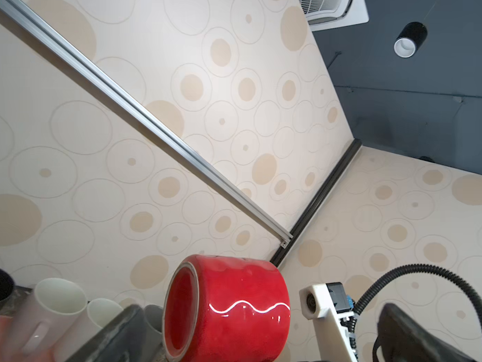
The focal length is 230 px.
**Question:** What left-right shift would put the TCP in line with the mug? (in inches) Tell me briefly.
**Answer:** Best guess: 0.6 in to the left.

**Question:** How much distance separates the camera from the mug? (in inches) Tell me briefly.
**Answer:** Close to 7.0 in.

